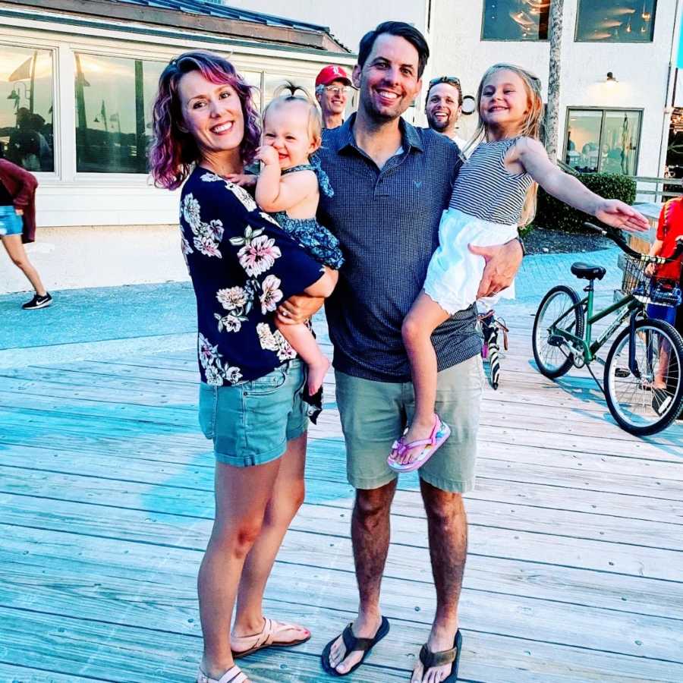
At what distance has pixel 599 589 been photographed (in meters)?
2.99

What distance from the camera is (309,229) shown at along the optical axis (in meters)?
2.12

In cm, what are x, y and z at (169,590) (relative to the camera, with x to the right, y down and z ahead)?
(-65, 94, 288)

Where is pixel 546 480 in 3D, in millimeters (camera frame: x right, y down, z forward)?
(1073, 731, 3990)

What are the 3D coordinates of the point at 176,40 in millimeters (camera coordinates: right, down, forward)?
(-1867, -3403, 8602)

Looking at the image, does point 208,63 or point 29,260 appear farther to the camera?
point 29,260

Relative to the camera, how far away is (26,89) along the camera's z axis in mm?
8172

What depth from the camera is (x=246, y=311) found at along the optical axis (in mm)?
2014

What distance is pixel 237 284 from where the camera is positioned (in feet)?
6.53

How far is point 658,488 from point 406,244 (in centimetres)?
244

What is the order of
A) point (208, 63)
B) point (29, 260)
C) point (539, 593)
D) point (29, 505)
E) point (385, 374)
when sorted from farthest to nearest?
point (29, 260) → point (29, 505) → point (539, 593) → point (385, 374) → point (208, 63)

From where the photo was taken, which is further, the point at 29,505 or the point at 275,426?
the point at 29,505

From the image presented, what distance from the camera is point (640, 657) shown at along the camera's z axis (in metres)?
2.59

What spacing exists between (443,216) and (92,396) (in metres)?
3.41

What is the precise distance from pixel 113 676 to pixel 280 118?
1.79 m

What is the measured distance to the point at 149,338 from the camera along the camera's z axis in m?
6.51

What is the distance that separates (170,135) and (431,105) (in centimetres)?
348

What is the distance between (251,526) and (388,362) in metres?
0.65

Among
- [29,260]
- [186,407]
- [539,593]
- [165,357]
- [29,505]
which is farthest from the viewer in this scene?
[29,260]

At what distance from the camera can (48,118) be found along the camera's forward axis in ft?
27.4

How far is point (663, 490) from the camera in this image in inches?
155

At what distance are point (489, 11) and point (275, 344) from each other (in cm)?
1885

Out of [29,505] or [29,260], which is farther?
[29,260]
